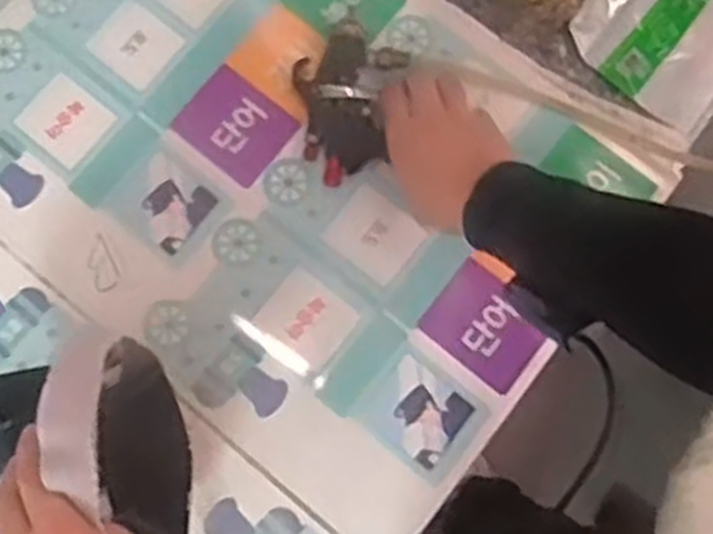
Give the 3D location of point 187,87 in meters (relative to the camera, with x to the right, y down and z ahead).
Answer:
(-0.143, -0.152, 0.780)

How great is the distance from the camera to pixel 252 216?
77.0 centimetres

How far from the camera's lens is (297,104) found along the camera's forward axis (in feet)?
2.568

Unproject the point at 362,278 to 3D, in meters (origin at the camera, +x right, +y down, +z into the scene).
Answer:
(0.004, 0.007, 0.767)

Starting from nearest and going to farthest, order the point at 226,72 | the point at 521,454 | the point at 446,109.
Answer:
the point at 446,109, the point at 226,72, the point at 521,454

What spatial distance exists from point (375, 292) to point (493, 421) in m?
0.134

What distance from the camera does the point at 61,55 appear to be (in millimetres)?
777

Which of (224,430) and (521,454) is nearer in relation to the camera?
(224,430)

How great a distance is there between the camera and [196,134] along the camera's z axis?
777 millimetres

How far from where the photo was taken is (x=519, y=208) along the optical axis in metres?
0.595

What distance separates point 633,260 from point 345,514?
32.2 centimetres

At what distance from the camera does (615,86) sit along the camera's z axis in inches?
31.82

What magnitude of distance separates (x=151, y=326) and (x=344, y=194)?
18.7cm

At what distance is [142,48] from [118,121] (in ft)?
0.218

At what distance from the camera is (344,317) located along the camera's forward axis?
0.764 meters

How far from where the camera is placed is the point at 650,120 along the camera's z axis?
0.802 metres

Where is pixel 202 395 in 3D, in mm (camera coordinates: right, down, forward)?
(-121, 98, 749)

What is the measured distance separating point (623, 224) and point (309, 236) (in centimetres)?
29.1

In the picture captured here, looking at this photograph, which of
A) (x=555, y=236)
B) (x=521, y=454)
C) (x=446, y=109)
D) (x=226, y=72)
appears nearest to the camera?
(x=555, y=236)

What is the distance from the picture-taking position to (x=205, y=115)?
30.66 inches

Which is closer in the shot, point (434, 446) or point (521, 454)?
point (434, 446)

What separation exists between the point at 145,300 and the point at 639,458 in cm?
99.6

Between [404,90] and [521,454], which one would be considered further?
[521,454]
